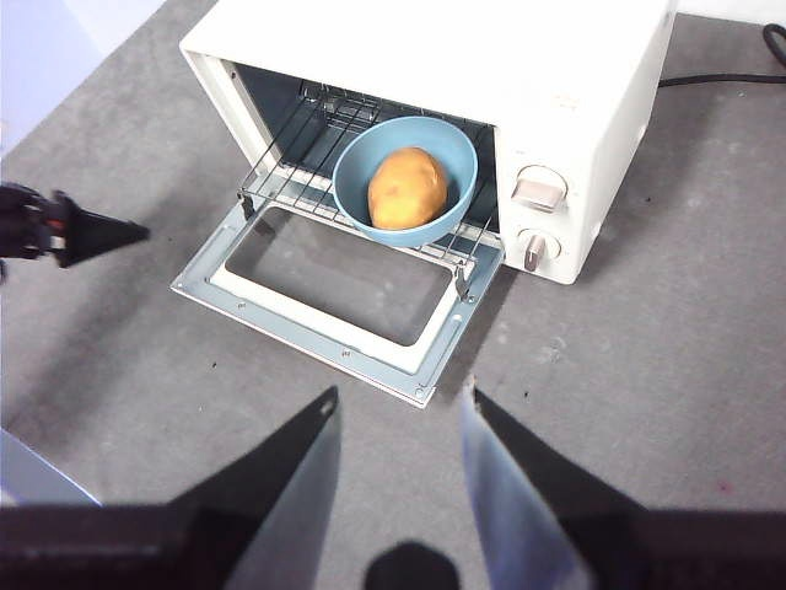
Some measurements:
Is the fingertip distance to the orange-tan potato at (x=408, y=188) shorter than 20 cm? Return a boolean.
false
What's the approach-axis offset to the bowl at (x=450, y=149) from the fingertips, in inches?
14.2 in
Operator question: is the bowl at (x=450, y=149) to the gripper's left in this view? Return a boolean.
false
